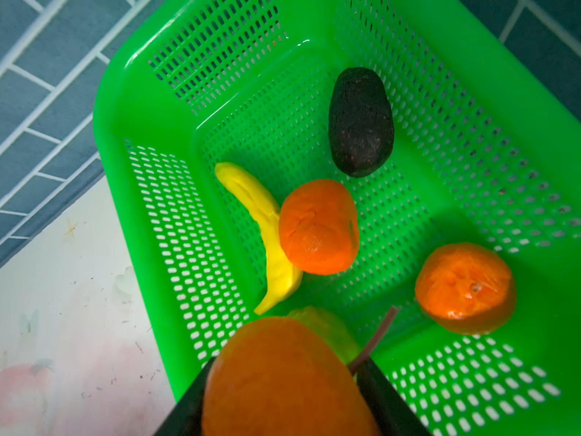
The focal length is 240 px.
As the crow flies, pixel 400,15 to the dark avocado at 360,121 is 6.6 cm.
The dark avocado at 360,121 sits 19.4 cm from the camera.
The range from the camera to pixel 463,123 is 16.8 cm.
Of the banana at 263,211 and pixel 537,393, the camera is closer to pixel 537,393.
